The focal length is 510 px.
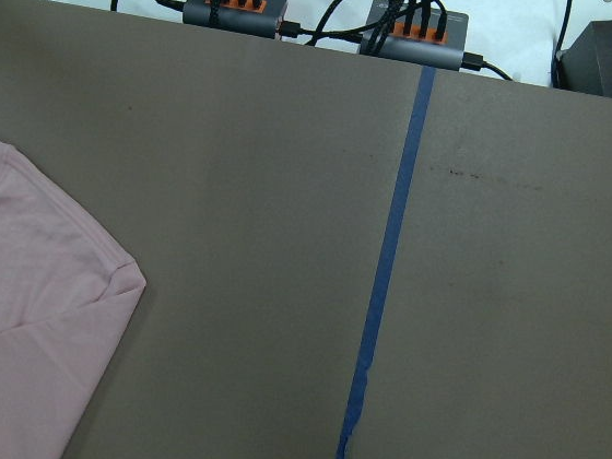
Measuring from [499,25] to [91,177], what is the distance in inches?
15.58

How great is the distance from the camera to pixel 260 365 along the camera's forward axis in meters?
0.34

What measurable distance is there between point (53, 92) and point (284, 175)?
196mm

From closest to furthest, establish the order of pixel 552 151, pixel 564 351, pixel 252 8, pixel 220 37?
pixel 564 351 → pixel 552 151 → pixel 220 37 → pixel 252 8

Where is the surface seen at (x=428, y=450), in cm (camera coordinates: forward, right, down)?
(32.5, 7.9, 14.2)

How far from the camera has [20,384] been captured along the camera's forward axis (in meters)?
0.35

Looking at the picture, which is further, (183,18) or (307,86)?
(183,18)

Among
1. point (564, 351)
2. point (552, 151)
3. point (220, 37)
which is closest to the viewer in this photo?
point (564, 351)

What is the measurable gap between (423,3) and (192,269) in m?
0.29

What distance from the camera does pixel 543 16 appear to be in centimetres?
48.2

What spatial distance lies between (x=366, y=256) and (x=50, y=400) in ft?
0.78

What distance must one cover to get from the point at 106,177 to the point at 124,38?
115 mm

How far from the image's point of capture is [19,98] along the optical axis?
396 millimetres

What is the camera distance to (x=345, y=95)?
14.83 inches

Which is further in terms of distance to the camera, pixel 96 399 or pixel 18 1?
pixel 18 1

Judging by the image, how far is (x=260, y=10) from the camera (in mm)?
473

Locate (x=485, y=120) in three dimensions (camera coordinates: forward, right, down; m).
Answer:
(0.365, 0.130, -0.079)

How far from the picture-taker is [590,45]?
0.41m

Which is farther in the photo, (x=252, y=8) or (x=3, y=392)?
(x=252, y=8)

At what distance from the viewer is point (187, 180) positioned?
37.3 cm

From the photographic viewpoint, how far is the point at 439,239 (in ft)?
1.15

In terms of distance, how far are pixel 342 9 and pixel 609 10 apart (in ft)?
0.84

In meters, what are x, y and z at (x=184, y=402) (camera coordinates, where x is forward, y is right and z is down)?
(0.342, -0.082, 0.116)
